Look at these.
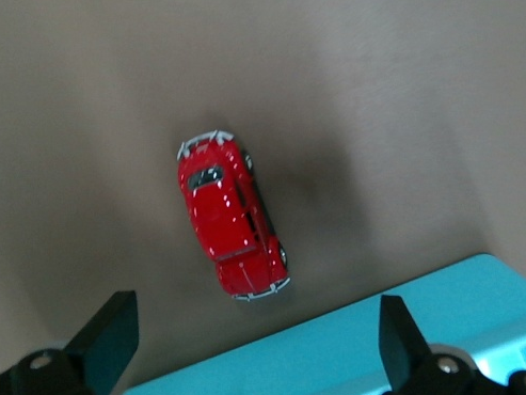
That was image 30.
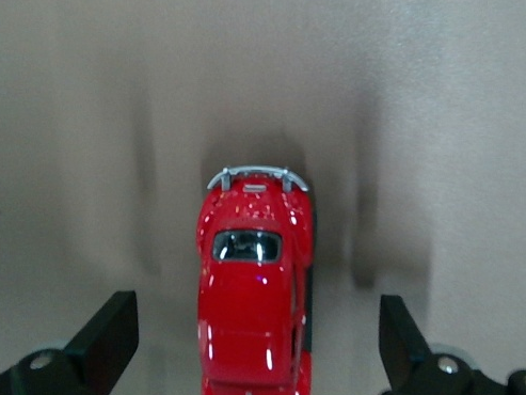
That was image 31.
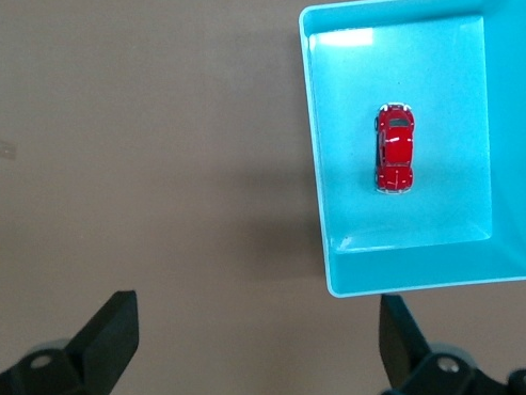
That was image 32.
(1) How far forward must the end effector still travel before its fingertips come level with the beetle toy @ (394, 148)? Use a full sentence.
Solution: The along-axis distance from the fingertips to the beetle toy @ (394, 148) works out to 34.8cm.
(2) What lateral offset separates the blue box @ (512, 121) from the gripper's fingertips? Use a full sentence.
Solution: The off-center distance of the blue box @ (512, 121) from the gripper centerline is 27.3cm to the right.
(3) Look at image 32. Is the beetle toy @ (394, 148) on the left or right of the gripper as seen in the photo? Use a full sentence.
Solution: Compared with the jaws, the beetle toy @ (394, 148) is off to the right.
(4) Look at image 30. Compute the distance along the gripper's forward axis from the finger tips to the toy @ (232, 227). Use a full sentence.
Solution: The forward offset of the toy @ (232, 227) from the gripper's fingertips along the gripper's pointing direction is 8.9cm.
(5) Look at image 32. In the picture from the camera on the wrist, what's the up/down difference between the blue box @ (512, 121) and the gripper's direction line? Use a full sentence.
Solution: The vertical component of the blue box @ (512, 121)'s offset from the gripper axis, in the wrist image, is 6.1cm up.
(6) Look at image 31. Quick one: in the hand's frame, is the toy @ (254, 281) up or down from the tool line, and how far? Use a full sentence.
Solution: From the hand camera's perspective, the toy @ (254, 281) is offset from the gripper centerline by 2.1cm up.
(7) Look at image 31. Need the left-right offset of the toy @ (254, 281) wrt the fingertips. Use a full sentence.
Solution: Seen from the wrist camera, the toy @ (254, 281) is offset from the fingertips by 0.1cm to the left.
